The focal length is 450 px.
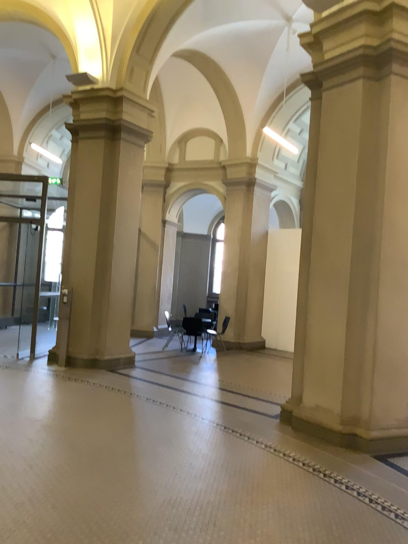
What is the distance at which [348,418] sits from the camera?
190 inches

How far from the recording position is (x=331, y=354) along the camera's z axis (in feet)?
16.2

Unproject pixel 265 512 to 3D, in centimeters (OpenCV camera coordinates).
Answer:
(44, 175, 321)

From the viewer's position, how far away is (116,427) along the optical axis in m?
4.68

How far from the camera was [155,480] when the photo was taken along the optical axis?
3559mm

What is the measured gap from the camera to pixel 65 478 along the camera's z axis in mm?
3479

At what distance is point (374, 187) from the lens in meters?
4.82

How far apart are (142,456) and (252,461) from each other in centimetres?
100

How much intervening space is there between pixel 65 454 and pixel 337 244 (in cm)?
344

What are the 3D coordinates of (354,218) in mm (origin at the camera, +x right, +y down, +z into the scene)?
(1650, -513, 4922)

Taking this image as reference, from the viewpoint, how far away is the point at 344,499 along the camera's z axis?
3.50m

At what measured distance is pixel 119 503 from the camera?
3150mm

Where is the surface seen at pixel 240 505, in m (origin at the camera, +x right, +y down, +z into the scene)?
(0.27, 1.73, 3.27)

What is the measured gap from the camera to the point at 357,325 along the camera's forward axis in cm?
482
